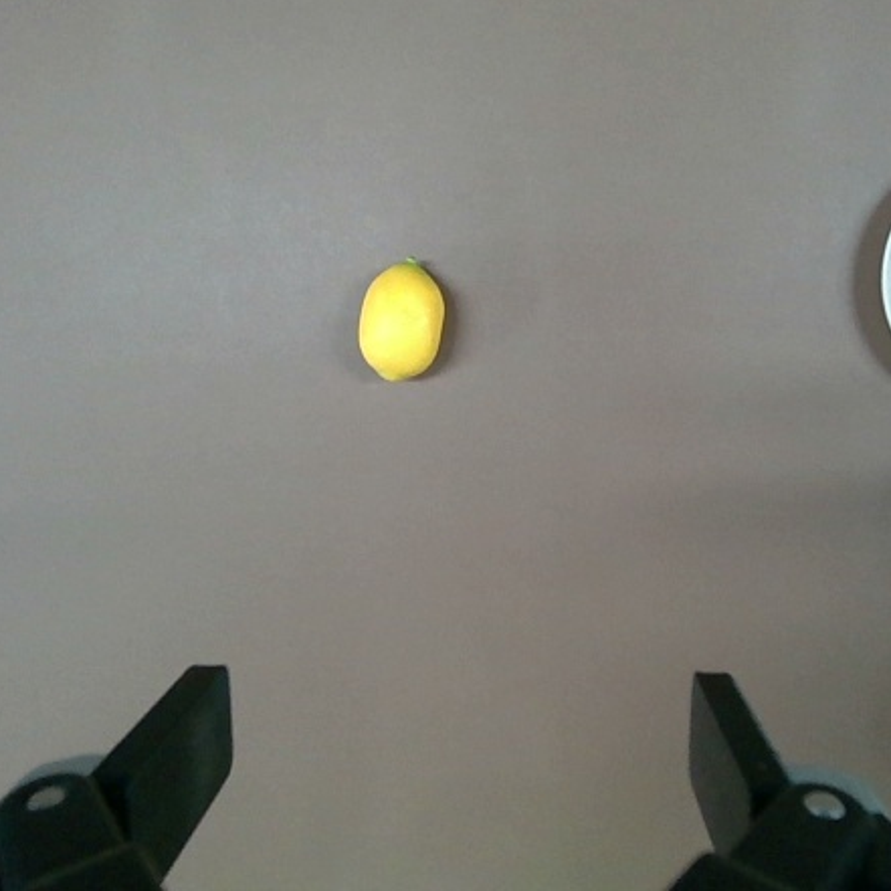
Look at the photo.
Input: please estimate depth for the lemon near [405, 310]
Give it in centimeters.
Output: 57.2 centimeters or so.
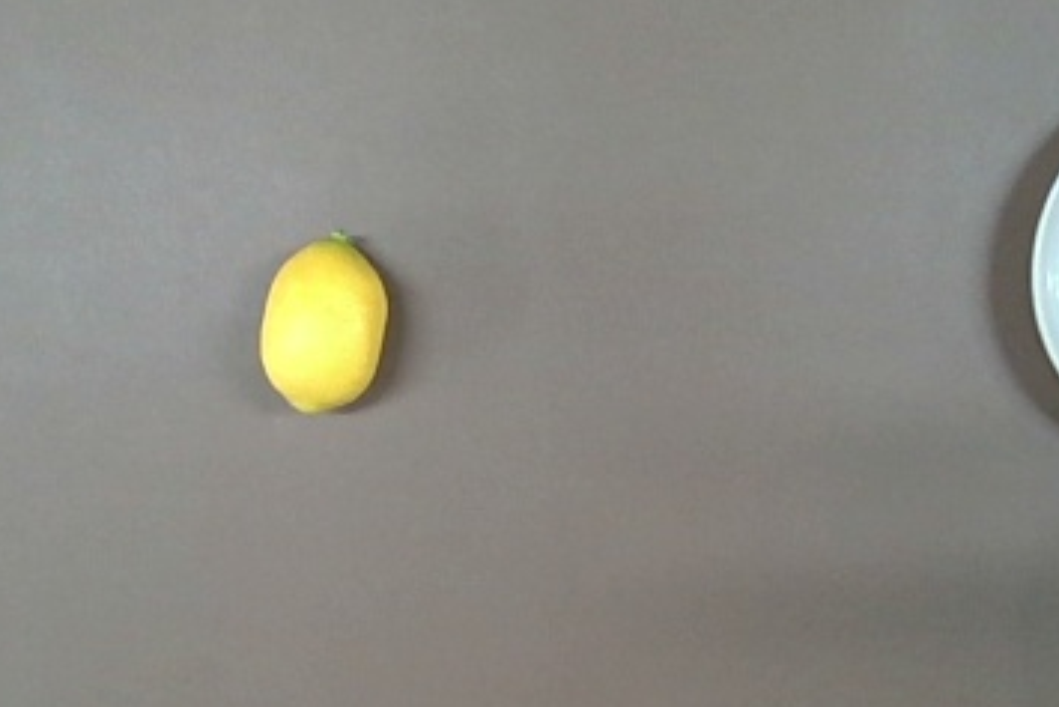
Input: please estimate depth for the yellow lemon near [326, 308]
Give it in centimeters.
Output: 57.3 centimeters or so.
